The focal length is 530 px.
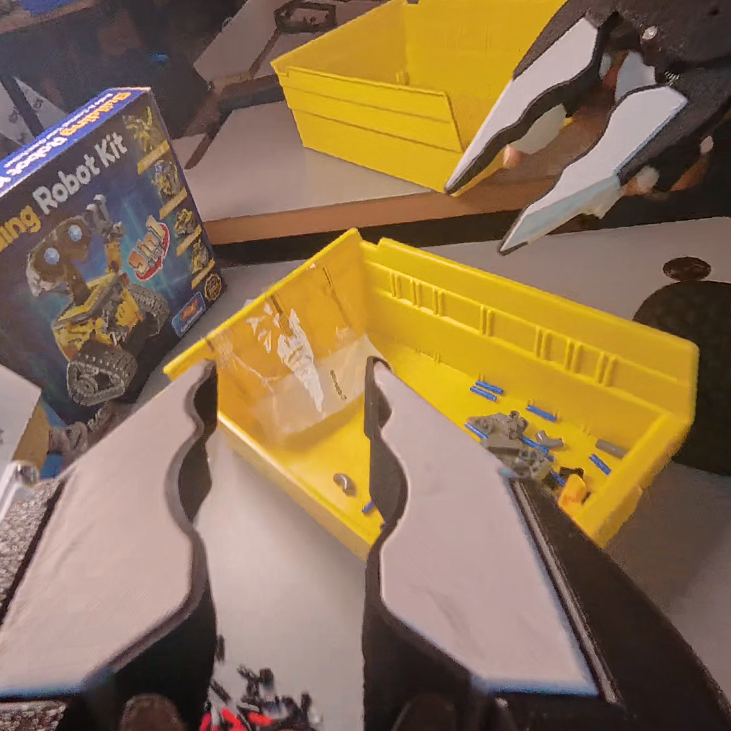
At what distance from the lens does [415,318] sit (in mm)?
486

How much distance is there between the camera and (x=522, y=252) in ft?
1.946

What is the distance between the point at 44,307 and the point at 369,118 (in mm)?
375

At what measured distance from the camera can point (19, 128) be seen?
2826 mm

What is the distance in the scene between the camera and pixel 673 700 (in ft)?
0.205

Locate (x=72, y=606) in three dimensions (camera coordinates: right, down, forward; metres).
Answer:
(-0.040, 0.032, 0.064)

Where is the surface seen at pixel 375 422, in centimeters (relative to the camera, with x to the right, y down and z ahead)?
(0.1, 1.4, 12.8)

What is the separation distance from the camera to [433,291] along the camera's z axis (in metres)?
0.454

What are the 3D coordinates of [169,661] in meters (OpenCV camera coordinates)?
(-0.025, 0.038, 0.061)

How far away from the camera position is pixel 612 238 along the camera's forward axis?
0.584 m

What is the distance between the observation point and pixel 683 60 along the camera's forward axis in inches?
11.30

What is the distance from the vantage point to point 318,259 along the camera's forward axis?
0.468 m

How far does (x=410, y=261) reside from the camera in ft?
1.499
